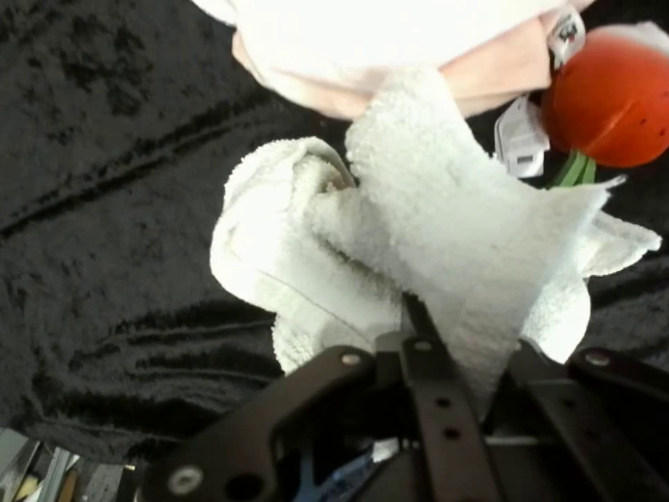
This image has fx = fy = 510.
- Straight-line distance, the grey-white cloth at pixel 448,203 to the spot at pixel 155,452?
- Roughly 0.356 m
- Based on this photo, what's the distance between the spot at pixel 567,127 and the spot at pixel 651,167?
- Roughly 0.101 m
- Verify: the spot at pixel 567,127 has smaller depth from the camera than the grey-white cloth at pixel 448,203. Return a boolean.
- False
- How far is the spot at pixel 413,312 from where the picture was taken?
- Roughly 0.149 m
- Can you tell how far the spot at pixel 651,167 is from the camera?
- Roughly 0.350 m
- Guess how far the spot at pixel 158,438 is from the lens.
- Roughly 0.409 m
- Looking at this photo, what's the depth of the spot at pixel 557,226?
- Roughly 0.145 m
- Tell me how far into the scene the spot at pixel 155,452 sits, measured from the camera.
- Roughly 0.414 m
